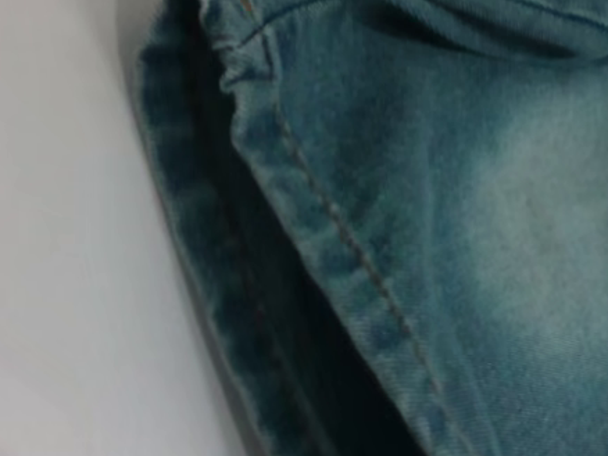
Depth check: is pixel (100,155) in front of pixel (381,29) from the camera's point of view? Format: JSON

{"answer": true}

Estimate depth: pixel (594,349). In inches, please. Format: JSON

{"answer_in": 10.5}

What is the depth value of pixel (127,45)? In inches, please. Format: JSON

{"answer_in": 6.9}

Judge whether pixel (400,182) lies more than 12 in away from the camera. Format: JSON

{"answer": false}

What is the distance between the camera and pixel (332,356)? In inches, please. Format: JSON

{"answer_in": 7.4}

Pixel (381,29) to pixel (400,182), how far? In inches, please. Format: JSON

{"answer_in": 1.6}

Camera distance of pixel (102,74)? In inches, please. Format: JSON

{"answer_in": 6.7}

